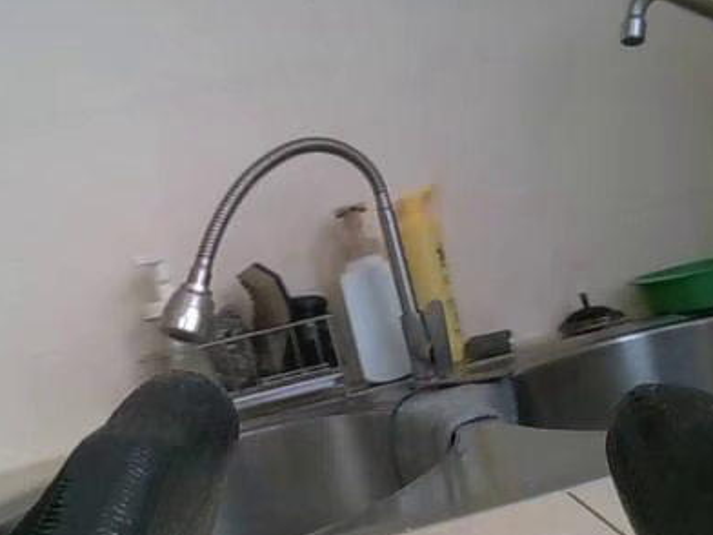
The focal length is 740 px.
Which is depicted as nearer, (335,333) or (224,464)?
(224,464)

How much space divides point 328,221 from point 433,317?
0.211m

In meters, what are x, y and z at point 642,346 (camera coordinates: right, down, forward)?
(0.294, 0.082, 0.749)

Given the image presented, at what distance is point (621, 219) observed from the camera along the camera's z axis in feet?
2.846

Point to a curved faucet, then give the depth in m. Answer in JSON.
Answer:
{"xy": [226, 210], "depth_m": 0.641}

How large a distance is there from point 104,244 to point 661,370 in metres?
0.619

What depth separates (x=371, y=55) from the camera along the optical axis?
867mm

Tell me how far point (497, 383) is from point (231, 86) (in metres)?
0.453

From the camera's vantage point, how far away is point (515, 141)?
867mm

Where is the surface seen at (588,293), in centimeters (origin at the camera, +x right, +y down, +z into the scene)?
(27.1, 3.2, 86.1)

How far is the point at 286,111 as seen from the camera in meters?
0.860

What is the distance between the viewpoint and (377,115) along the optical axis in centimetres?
86.2

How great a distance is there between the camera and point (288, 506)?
2.337 feet

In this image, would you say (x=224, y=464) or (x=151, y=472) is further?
(x=224, y=464)

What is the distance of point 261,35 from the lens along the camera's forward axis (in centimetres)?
86.7

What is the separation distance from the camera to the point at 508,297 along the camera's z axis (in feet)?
2.809

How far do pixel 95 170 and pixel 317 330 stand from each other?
1.036 feet

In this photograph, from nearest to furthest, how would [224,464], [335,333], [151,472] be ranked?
1. [151,472]
2. [224,464]
3. [335,333]
